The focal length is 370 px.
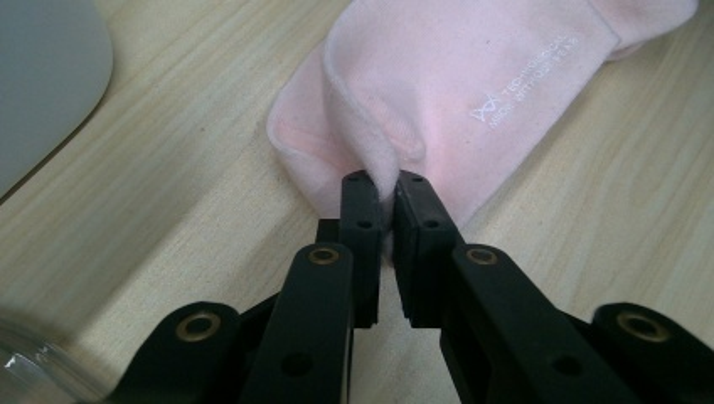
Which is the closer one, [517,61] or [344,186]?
[344,186]

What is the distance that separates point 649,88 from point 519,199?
3.14 inches

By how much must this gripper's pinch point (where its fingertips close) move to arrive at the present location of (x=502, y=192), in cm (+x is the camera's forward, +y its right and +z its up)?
(1.7, 4.2, 0.5)

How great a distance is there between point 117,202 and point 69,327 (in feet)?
0.121

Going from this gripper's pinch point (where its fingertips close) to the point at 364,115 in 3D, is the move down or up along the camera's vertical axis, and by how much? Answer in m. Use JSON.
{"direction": "up", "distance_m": 0.025}

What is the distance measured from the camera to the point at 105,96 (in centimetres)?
11.8

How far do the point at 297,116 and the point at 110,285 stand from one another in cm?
7.4

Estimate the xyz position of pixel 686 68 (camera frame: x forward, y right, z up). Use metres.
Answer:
(0.154, 0.140, 0.057)

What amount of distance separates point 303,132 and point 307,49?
0.041 metres

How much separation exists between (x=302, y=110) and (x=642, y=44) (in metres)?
0.137

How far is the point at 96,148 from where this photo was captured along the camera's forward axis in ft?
0.373

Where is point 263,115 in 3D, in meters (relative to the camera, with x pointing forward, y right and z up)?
(0.123, -0.031, 0.029)

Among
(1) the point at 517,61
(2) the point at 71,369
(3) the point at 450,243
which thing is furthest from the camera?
(1) the point at 517,61

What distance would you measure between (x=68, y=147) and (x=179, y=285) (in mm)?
56

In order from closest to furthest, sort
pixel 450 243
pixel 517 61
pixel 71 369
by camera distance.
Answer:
pixel 450 243 < pixel 71 369 < pixel 517 61

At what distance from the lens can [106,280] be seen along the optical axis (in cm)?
10.6

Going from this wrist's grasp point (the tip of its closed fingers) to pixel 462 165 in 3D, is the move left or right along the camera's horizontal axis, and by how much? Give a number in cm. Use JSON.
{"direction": "right", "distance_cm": 2.3}

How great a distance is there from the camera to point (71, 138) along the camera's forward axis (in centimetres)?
11.3

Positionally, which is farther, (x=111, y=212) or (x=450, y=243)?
(x=111, y=212)

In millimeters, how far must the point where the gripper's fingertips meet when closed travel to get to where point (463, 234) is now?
26

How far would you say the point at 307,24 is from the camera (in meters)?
0.134

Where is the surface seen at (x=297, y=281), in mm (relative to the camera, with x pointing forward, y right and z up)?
(63, -10, -14)

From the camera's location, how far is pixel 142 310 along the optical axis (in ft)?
0.345

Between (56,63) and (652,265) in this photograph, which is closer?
(56,63)

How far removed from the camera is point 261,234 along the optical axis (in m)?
0.115

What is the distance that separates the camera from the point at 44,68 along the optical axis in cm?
9.3

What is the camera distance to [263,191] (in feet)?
0.386
